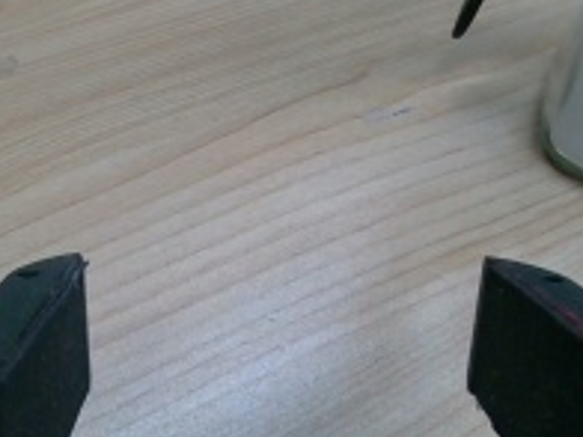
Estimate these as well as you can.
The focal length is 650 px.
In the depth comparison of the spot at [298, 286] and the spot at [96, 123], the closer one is the spot at [298, 286].
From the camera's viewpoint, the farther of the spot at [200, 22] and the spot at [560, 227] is the spot at [200, 22].
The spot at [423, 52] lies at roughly 23.1 cm from the camera.
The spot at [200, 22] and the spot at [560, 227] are 13.5 cm apart.
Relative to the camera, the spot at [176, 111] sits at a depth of 19.5 cm.
